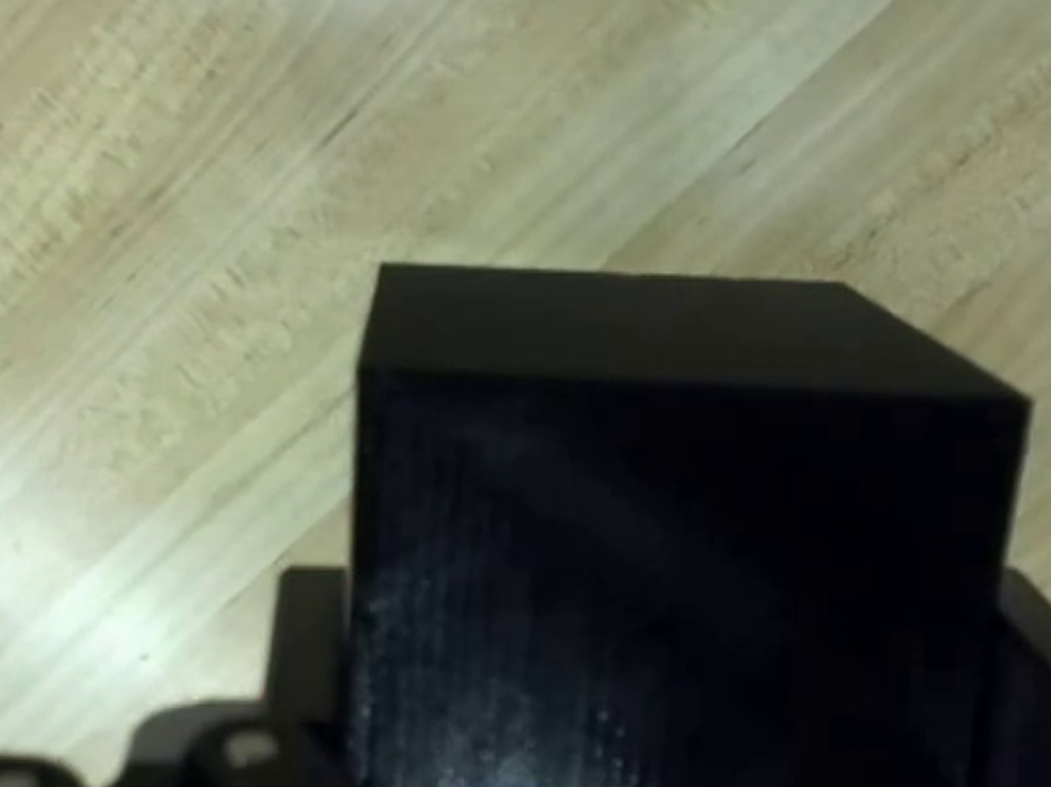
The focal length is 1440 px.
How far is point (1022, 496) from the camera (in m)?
0.295
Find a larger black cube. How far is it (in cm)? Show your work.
Pixel: (689, 463)
Edges: (353, 598), (991, 633)
Size in the image = √((991 − 353)² + (633 − 598)²) = 639 px
Actual size ≈ 6.4 cm
Depth = focal length × actual size / size in the image = 1440 × 6.4 / 639 = 14.4 cm
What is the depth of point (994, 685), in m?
0.151
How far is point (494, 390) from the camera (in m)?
0.141
